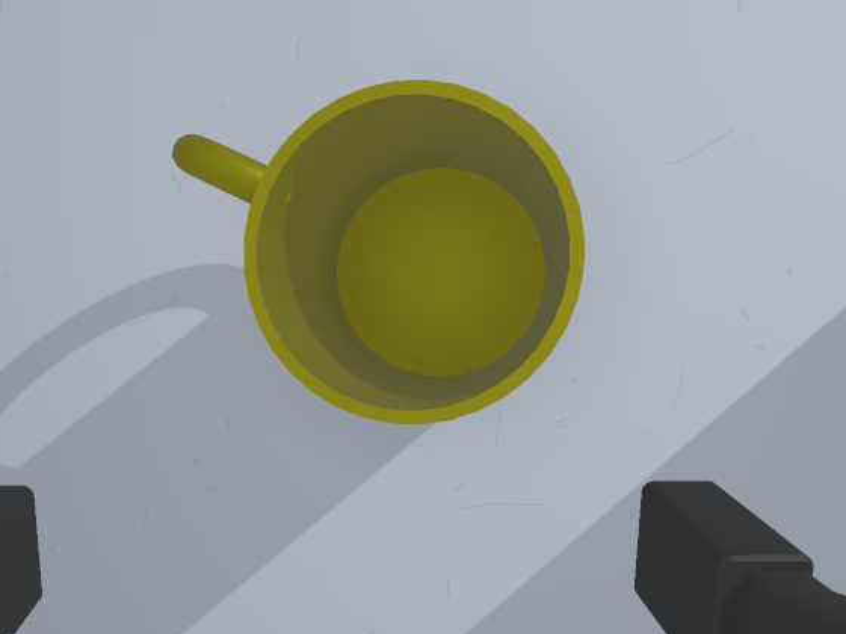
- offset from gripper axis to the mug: 0.022m to the right; 0.027m up
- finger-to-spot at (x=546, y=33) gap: 0.206m
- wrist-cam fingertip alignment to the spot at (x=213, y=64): 0.042m to the left; 0.087m up
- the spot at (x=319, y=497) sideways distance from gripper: 0.007m to the left
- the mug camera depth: 0.267m
